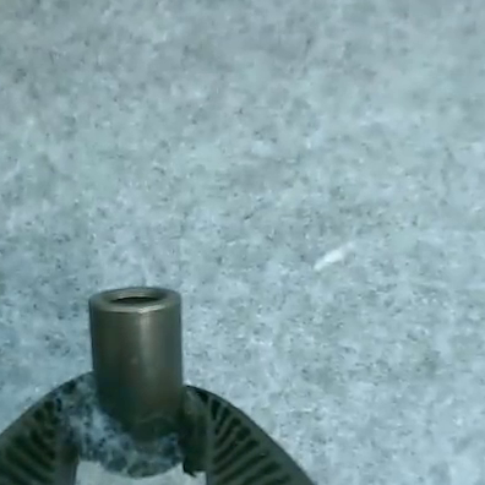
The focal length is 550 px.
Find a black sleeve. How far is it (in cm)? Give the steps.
Position in the image: (135, 355)
Edge pixels: (93, 366), (182, 361)
Span in the image = √((182 − 93)² + (366 − 361)²) = 89 px
Real span ≈ 1.7 cm
Distance = focal length × real span ÷ span in the image = 550 × 1.7 ÷ 89 = 10.5 cm
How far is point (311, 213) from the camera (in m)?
0.162
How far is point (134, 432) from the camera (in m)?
0.106
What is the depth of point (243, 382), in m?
0.154
